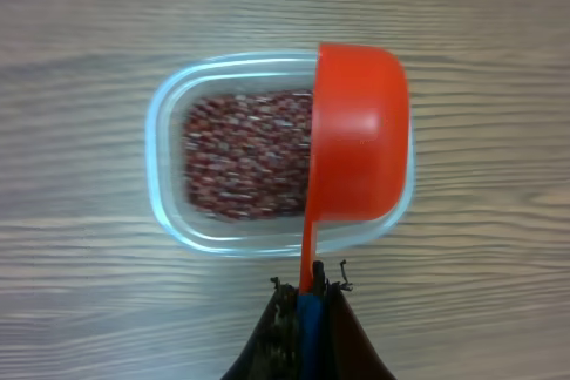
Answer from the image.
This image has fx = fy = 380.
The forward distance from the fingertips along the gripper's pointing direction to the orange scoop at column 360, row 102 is 3.5 cm.
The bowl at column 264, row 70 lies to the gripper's left.
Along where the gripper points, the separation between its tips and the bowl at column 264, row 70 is 15.9 cm.
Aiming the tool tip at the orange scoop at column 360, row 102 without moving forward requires 1.2 cm right and 4.3 cm up.
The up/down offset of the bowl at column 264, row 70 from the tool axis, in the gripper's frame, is 2.9 cm up.
